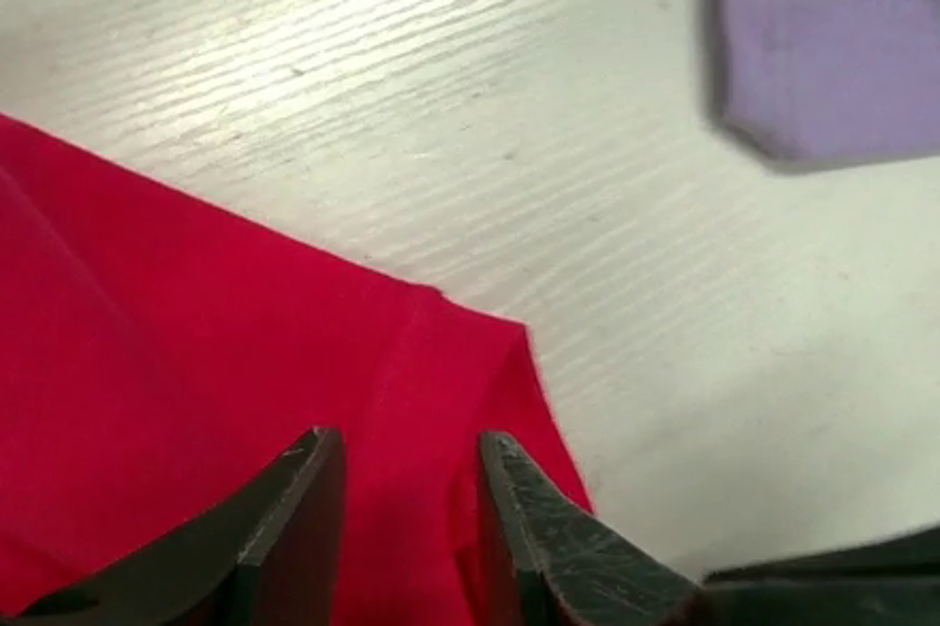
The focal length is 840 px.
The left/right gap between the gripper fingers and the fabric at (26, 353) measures 0.08 metres left.
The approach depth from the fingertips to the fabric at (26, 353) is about 0.03 metres.
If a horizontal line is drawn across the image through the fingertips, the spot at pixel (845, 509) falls below it.
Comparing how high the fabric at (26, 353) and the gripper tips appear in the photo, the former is higher.
